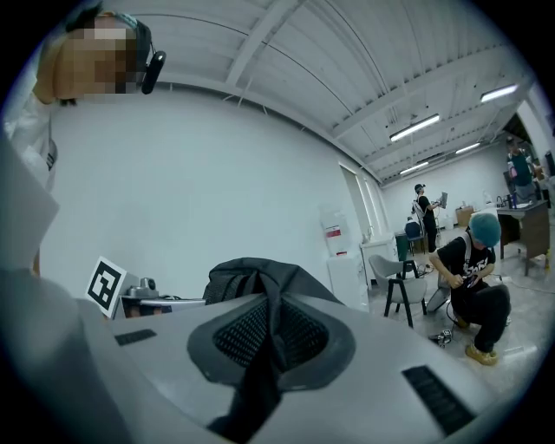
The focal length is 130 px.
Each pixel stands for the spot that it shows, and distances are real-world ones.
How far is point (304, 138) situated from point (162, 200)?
195.4 centimetres

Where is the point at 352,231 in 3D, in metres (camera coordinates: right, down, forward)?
(1.149, 0.101, 1.878)

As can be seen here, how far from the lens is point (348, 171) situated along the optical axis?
300.5cm

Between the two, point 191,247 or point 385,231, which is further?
point 385,231

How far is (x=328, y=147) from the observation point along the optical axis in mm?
2224

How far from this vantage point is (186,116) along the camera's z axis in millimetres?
754

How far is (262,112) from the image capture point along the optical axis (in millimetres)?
1328

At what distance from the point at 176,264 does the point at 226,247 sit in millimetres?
301

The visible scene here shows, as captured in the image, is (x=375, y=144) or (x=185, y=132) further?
(x=375, y=144)

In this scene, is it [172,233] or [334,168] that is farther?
[334,168]

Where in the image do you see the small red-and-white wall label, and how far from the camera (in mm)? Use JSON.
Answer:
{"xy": [335, 234], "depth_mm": 1216}

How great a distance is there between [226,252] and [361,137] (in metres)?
3.375

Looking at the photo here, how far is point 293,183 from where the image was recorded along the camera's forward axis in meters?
1.296

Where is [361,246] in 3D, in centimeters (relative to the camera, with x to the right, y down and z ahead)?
(131.1, 35.1, 186.7)

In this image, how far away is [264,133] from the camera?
123.2 cm

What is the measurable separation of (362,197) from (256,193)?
3.396 m

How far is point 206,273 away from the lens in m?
0.660

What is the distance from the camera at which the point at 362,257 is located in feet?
6.074
